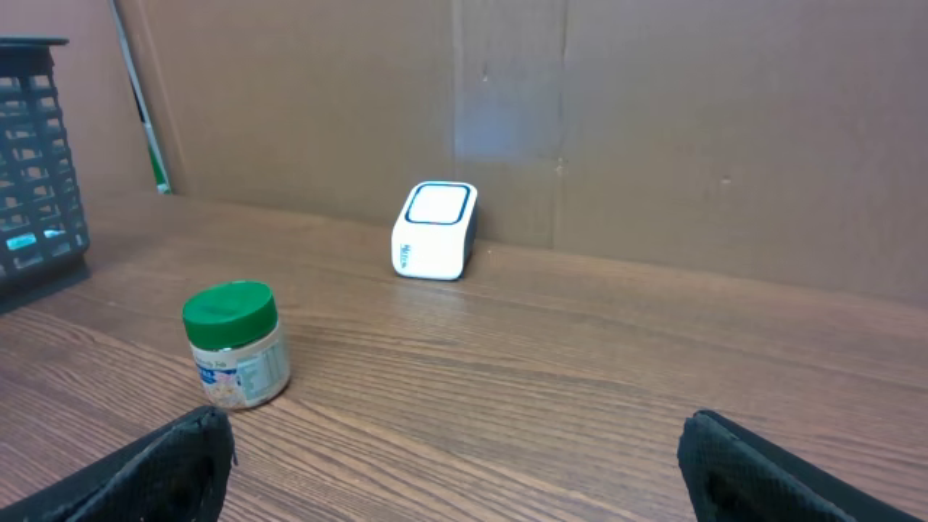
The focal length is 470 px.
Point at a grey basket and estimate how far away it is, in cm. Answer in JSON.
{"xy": [44, 226], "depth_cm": 53.7}
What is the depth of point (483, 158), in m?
0.649
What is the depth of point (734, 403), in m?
0.371
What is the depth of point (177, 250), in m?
0.686
